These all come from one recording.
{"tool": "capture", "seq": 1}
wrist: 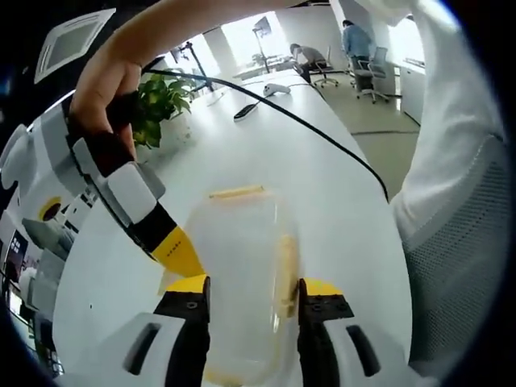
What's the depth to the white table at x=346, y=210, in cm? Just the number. 20.2
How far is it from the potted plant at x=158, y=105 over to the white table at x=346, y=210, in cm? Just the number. 56.7
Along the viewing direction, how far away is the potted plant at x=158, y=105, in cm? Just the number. 41.3
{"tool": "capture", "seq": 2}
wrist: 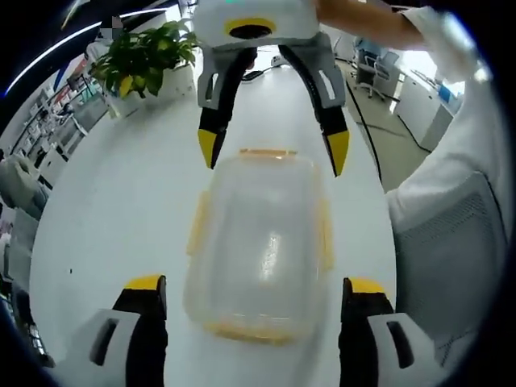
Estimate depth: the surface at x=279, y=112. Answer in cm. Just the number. 35.0
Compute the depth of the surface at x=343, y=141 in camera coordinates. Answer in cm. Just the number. 12.3
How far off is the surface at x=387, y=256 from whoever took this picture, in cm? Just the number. 16.9
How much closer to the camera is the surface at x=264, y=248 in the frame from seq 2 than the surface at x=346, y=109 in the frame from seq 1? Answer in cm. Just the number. 177.1
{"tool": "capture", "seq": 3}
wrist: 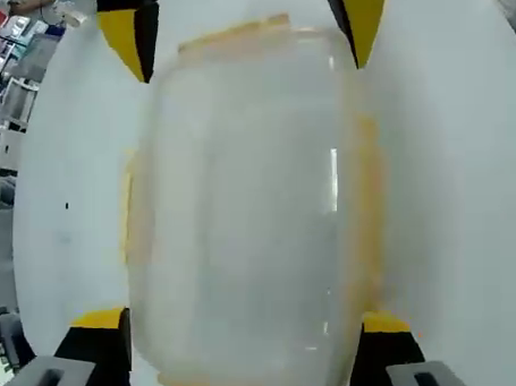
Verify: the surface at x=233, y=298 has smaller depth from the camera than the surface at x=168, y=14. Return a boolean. True
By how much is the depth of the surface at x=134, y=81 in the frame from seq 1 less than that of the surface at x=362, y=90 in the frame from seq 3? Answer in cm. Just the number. 5.4
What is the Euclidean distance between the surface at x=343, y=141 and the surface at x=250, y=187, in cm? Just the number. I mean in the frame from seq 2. 14.9
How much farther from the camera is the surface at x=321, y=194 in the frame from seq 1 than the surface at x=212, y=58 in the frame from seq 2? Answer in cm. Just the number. 13.1
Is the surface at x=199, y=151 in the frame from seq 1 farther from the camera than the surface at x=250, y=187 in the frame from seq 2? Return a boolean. True
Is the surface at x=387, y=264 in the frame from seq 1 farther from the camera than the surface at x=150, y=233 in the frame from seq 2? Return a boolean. False
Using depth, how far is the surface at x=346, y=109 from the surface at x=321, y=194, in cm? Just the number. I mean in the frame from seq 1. 248.6
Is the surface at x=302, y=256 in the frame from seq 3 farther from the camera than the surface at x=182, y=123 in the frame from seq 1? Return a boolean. False
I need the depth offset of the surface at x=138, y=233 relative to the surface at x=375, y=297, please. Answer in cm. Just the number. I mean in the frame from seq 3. 8.0
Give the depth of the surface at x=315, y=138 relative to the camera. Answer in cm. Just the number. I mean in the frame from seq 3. 15.1
